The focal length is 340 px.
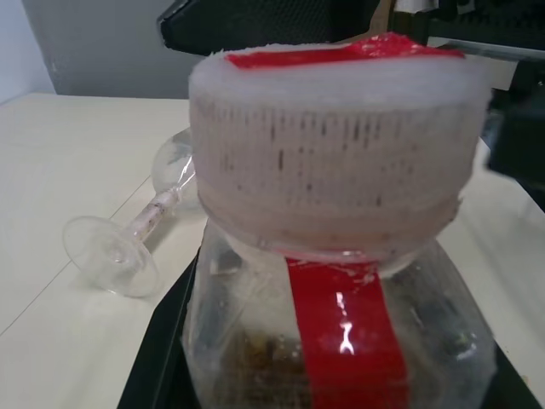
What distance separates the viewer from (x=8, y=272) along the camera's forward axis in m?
0.263

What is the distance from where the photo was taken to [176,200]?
0.308m

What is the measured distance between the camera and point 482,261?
26.1 cm

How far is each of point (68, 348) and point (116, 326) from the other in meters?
0.029

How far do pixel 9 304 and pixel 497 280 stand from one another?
0.352 meters

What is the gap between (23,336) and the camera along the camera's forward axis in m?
0.216

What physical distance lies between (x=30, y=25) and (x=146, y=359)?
887 mm

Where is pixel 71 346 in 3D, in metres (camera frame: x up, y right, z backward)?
(-0.089, -0.128, -0.210)

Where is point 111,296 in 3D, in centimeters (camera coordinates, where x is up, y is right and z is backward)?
(-6.5, -11.7, -24.0)

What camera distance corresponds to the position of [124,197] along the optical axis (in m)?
0.344

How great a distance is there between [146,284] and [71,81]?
710 millimetres

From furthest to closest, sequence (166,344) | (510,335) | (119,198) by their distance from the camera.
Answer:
(119,198)
(510,335)
(166,344)

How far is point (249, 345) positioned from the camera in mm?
66

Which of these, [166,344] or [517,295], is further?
[517,295]

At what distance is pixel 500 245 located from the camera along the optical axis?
0.275 m

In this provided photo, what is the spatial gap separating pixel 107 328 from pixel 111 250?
0.185ft

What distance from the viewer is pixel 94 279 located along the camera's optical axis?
0.250 m

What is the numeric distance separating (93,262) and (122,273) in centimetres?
2.4

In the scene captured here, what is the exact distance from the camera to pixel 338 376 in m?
0.064

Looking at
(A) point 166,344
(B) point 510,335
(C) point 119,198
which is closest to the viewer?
(A) point 166,344

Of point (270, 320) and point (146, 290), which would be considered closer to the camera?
point (270, 320)

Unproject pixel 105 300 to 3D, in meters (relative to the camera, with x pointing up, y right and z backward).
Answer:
(-0.067, -0.120, -0.237)
